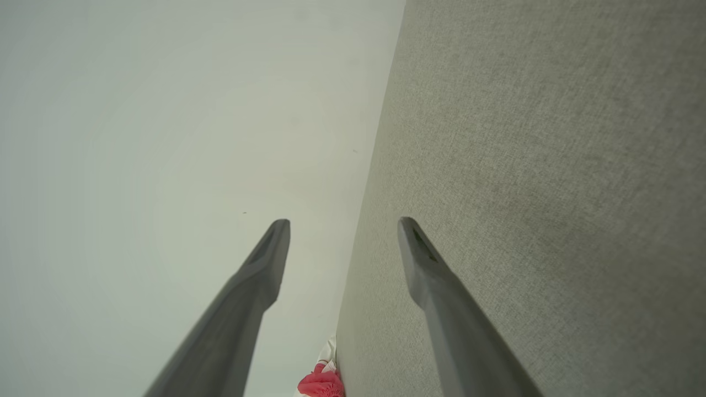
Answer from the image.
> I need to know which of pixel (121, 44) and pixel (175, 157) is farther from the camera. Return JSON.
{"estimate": "pixel (175, 157)"}
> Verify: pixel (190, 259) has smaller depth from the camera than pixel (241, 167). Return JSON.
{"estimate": false}
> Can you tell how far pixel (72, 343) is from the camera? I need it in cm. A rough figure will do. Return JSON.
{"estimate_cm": 85}
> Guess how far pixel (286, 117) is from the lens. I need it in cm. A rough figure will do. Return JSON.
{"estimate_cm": 56}
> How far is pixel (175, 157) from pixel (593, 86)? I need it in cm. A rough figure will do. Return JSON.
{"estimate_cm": 69}
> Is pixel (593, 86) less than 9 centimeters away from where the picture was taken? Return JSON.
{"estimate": false}
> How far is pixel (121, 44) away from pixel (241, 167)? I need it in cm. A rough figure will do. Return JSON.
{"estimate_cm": 29}
